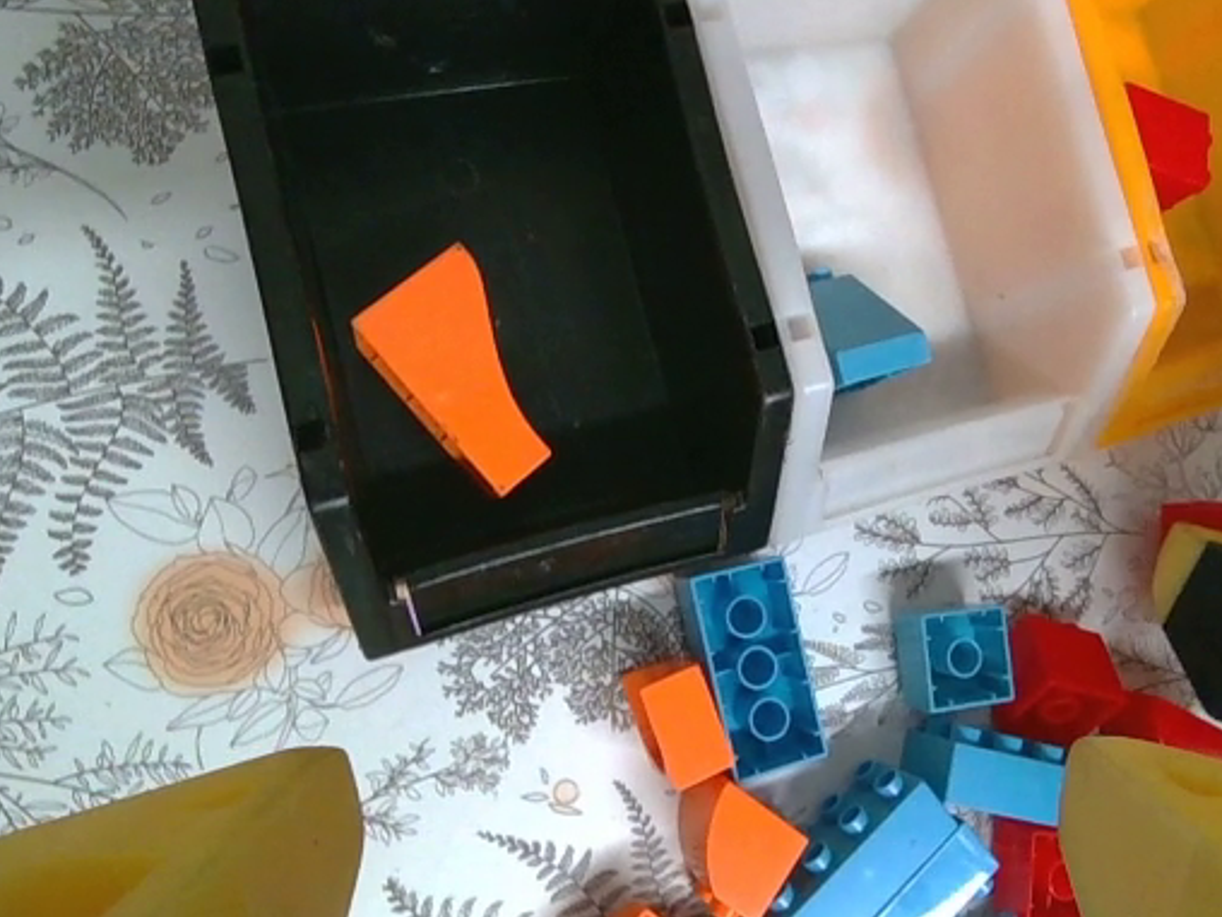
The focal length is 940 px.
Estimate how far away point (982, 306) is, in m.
0.338
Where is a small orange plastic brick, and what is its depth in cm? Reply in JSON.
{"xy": [426, 333], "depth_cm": 26.0}
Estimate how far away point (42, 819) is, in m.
0.251
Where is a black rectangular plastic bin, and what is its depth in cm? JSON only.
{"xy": [436, 78], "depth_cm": 29.4}
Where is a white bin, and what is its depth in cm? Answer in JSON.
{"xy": [903, 92], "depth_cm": 35.1}
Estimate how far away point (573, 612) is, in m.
0.297
